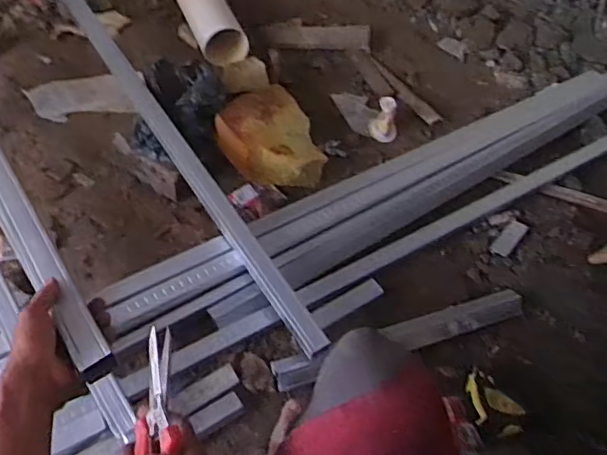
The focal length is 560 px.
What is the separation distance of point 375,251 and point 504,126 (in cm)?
49.5

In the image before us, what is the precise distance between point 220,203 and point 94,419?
0.404m

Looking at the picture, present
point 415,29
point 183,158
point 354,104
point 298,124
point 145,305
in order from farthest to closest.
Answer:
point 415,29, point 354,104, point 298,124, point 183,158, point 145,305

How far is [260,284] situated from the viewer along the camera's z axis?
96.3cm

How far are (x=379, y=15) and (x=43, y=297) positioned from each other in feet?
4.287

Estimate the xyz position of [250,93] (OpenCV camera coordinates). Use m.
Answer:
(-0.122, -0.310, 1.302)

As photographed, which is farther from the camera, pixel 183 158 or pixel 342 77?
pixel 342 77

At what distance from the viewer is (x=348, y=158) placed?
4.263ft

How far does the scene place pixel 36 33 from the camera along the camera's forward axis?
1.519m

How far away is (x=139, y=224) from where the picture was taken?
3.707ft

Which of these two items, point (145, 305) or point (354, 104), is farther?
point (354, 104)

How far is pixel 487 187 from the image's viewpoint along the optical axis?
1.263m

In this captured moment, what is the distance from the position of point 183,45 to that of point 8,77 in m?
0.440

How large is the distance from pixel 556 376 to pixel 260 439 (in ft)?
1.605

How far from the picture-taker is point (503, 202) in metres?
1.257

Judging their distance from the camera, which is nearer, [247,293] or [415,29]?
[247,293]

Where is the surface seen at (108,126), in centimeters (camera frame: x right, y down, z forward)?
(-45.2, -23.5, 130.6)

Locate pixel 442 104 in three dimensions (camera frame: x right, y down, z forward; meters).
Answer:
(0.378, -0.334, 1.526)

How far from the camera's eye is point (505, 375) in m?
0.984

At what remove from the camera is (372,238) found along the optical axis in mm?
1289

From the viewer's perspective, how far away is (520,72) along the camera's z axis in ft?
4.960

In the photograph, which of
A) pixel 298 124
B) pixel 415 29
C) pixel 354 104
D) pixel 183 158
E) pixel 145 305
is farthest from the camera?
pixel 415 29

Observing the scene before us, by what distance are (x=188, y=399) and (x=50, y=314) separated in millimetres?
342
